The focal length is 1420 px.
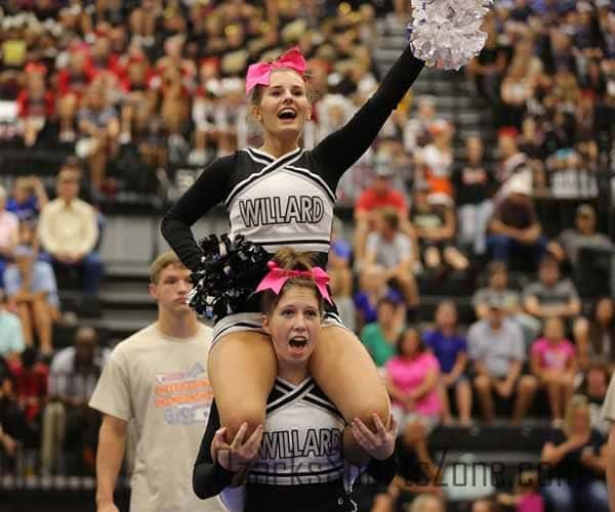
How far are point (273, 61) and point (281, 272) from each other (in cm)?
96

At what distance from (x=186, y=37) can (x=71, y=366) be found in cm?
802

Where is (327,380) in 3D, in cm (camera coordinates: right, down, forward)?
(8, 47, 541)

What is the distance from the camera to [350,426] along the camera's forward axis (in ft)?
17.5

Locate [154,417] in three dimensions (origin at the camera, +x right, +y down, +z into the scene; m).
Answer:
(-0.74, 0.77, 6.82)

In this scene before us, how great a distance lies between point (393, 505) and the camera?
10.2m

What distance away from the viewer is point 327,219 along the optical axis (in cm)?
565

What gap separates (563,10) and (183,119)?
21.9ft

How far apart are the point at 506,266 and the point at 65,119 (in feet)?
16.8

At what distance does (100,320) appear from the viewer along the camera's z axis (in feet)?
45.5

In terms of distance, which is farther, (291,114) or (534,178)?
(534,178)

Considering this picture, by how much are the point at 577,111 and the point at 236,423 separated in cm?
1251

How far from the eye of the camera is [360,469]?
18.2 ft

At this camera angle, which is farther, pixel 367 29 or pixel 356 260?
pixel 367 29

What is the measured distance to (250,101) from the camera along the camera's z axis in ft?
19.3

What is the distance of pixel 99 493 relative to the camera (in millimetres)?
6566

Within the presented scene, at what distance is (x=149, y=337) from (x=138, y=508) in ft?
2.78

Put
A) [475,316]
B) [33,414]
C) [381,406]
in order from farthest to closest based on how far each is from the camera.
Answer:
[475,316] > [33,414] > [381,406]

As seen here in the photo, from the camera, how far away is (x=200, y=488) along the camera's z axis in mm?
5410

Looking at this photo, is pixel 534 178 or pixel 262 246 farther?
pixel 534 178

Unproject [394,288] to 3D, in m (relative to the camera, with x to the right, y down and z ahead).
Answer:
(0.82, 0.31, 13.50)

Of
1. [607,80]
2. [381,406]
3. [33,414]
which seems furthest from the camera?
[607,80]

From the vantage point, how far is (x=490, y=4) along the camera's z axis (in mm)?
5477
